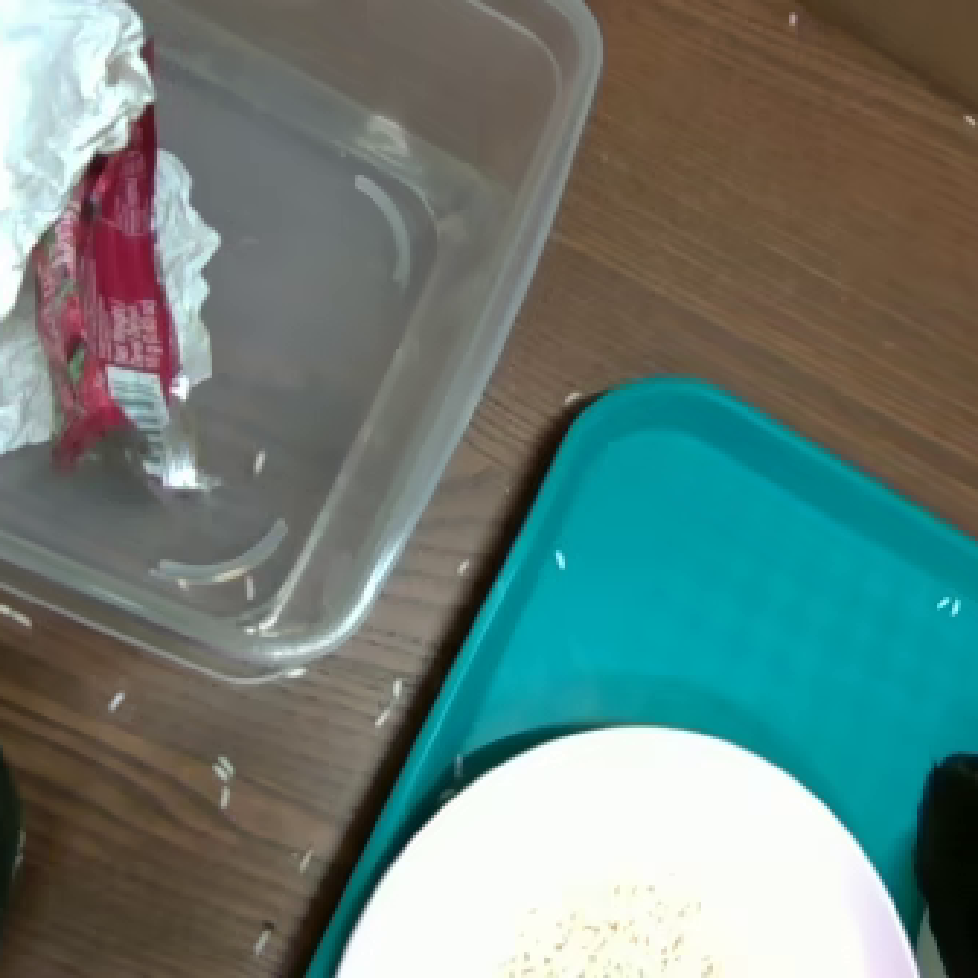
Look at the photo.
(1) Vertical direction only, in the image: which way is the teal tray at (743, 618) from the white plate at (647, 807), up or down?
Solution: Up
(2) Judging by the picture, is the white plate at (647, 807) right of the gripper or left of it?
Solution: Right
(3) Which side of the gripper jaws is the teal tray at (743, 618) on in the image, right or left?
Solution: Right
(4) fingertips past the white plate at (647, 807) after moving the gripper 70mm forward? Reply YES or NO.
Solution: NO
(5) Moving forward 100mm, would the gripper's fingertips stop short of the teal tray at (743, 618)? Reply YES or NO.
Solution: YES
